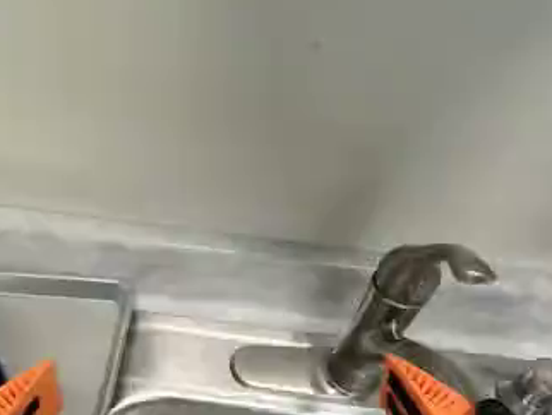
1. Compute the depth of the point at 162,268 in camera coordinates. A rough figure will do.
46 cm
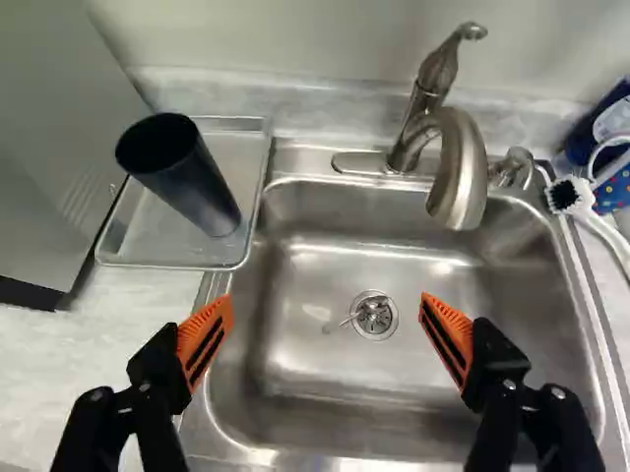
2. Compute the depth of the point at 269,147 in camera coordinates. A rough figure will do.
45 cm
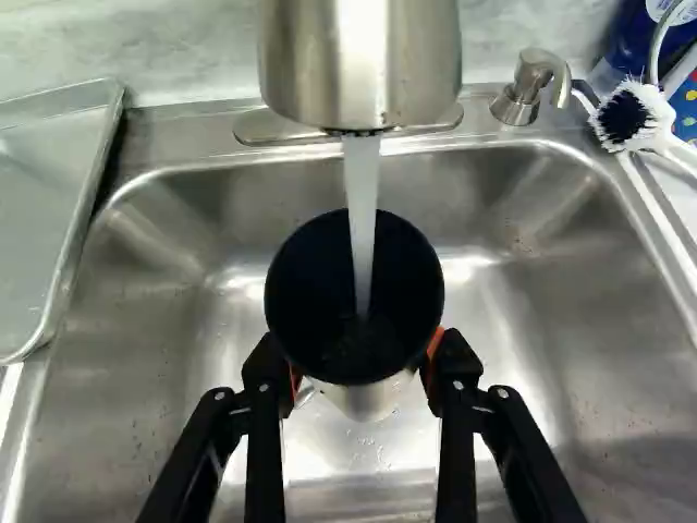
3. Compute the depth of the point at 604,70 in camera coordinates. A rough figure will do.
31 cm
